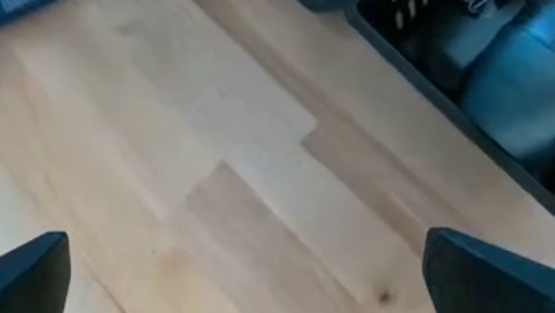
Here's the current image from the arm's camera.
Checking: how far is the spot at pixel (x=7, y=70) from my camera right now? Give it in m. Answer: 0.285
In three-dimensional space, how far apart are the spot at pixel (x=369, y=135) and the spot at pixel (x=173, y=81)? Give it in m. Answer: 0.099
Is the spot at pixel (x=340, y=4) out past 0.09 meters from the camera? (Y/N) Answer: Y
What depth would a depth sensor at the camera report for the spot at pixel (x=173, y=81)? Give it in m. Answer: 0.266
What depth would a depth sensor at the camera report for the spot at pixel (x=353, y=81)? Give it in m. Answer: 0.250
Please tell me whether the spot at pixel (x=536, y=158) or the spot at pixel (x=369, y=135) is farther from the camera. Answer: spot at pixel (x=369, y=135)
How far is it from the spot at pixel (x=536, y=158) over to the spot at pixel (x=353, y=81)? Give it in m. Answer: 0.090
Camera distance of the spot at pixel (x=435, y=205)? Give it in m. Answer: 0.238
